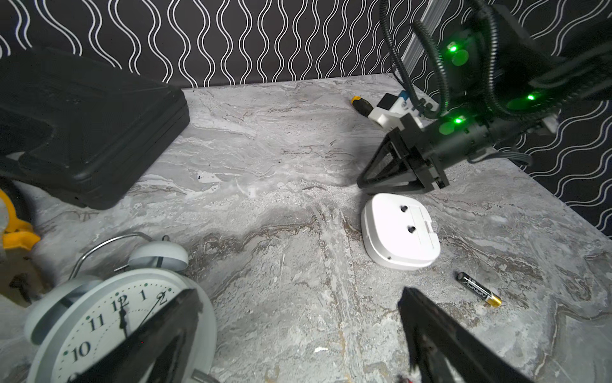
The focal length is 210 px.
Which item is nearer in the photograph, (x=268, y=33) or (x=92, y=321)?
(x=92, y=321)

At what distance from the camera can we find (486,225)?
1.215 ft

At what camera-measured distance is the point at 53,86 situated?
0.879 feet

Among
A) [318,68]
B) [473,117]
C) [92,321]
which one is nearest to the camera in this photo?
[92,321]

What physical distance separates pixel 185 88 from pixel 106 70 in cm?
12.9

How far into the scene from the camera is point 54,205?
0.810 feet

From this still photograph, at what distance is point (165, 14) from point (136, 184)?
285 mm

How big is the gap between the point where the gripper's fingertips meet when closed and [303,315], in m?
0.161

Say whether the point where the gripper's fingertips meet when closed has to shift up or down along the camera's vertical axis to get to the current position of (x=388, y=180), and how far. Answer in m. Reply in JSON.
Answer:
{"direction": "up", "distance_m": 0.052}

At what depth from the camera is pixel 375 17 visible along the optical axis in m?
0.572

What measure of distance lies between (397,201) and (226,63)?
0.436 metres

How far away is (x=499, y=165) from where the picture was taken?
0.497 m

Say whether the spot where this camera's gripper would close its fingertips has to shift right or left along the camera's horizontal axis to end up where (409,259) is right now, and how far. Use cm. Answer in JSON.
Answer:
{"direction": "right", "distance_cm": 13.2}

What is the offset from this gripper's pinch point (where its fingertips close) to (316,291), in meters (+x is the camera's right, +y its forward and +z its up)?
(0.018, 0.155, -0.069)

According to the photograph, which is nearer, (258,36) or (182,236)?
(182,236)

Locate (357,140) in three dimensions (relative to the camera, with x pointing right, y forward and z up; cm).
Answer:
(11.6, 44.2, 8.0)

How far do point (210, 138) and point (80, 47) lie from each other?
9.71 inches

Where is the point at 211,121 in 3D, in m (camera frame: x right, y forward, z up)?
(-0.161, 0.383, 0.101)

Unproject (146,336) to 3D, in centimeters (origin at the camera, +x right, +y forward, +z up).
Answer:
(-4.9, 6.8, -4.6)

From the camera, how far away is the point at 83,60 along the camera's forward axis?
30.9 cm

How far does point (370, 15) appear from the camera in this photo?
561 mm

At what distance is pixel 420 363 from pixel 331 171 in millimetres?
301

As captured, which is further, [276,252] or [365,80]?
[365,80]

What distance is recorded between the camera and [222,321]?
215 millimetres

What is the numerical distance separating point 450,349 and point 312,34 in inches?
23.40

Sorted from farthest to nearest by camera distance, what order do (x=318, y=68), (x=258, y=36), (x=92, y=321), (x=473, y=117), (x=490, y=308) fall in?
(x=318, y=68) → (x=258, y=36) → (x=490, y=308) → (x=473, y=117) → (x=92, y=321)

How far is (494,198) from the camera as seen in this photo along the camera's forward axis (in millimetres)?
420
